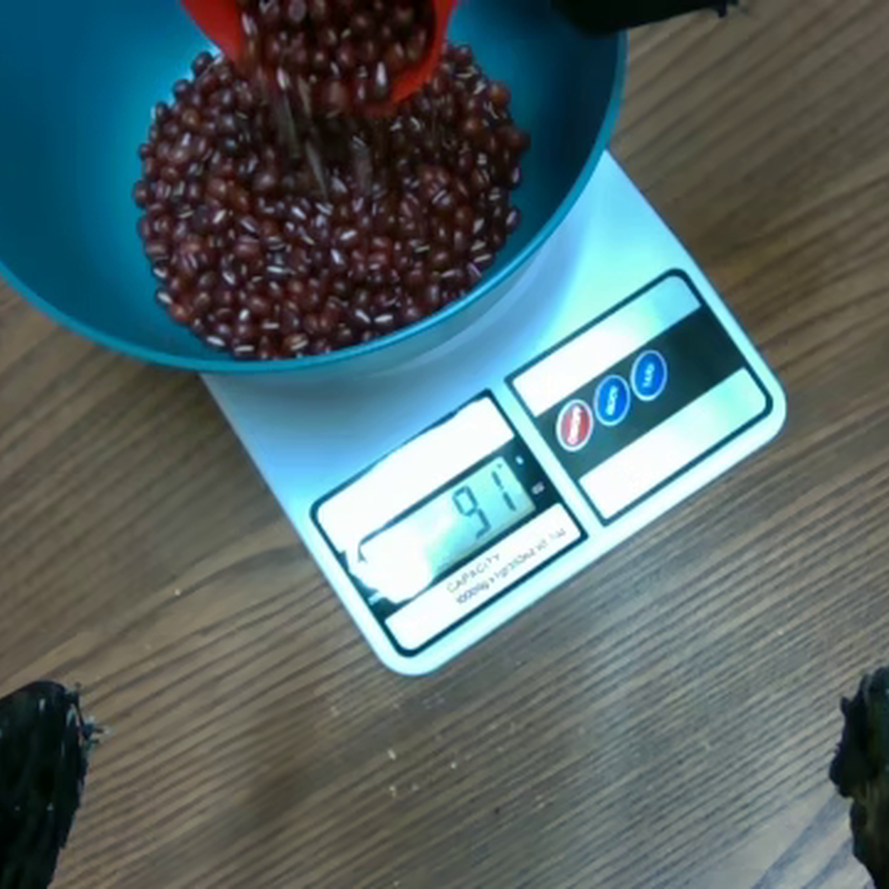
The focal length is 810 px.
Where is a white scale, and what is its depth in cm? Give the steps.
Location: (467, 467)
Edge pixels: (302, 535), (704, 278)
Span in the image = √((704 − 302)² + (535 − 278)²) = 477 px
Actual span ≈ 15.1 cm
Distance = focal length × actual span / span in the image = 810 × 15.1 / 477 = 25.6 cm
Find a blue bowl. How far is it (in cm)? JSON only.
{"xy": [53, 72], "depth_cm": 22.1}
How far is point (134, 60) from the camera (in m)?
0.244
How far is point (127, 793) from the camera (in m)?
0.252
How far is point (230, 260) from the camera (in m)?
0.232
